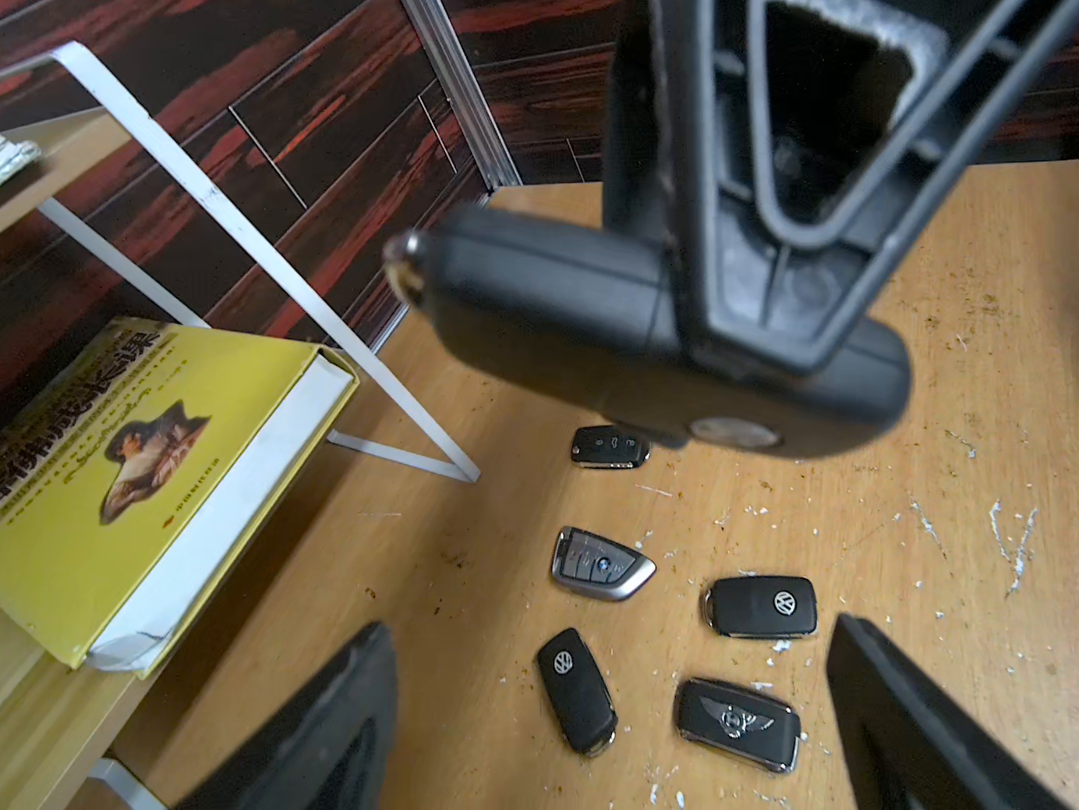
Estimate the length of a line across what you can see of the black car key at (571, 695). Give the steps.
Physical size ≈ 3.5 cm
Endpoints: (551, 704), (604, 682)
Apparent size = √((604 − 551)² + (704 − 682)²) = 57 px
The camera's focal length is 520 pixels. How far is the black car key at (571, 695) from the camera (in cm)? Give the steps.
Depth = focal length × physical size ÷ apparent size = 520 × 3.5 ÷ 57 = 31.9 cm
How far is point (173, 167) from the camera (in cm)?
24.6
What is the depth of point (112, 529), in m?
0.265
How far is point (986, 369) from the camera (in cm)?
39.3
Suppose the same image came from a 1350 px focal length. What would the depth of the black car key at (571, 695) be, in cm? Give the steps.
Depth = focal length × physical size ÷ apparent size = 1350 × 3.5 ÷ 57 = 82.9 cm
